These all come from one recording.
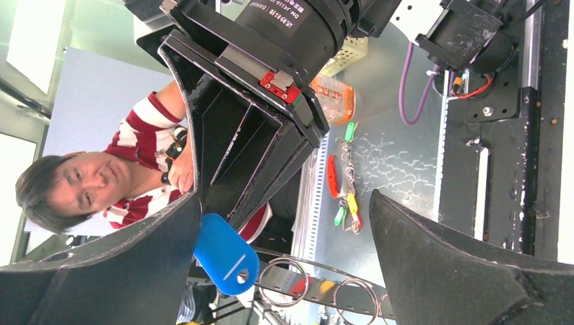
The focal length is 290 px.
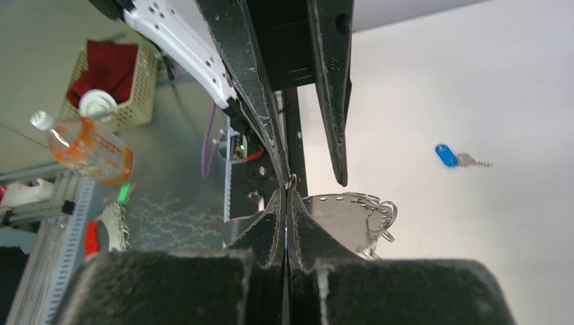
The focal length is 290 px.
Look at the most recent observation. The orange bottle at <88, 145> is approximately 0.101 meters in width.
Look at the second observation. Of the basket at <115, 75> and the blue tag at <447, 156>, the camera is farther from the basket.
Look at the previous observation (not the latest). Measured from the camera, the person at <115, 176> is 0.834 meters away.
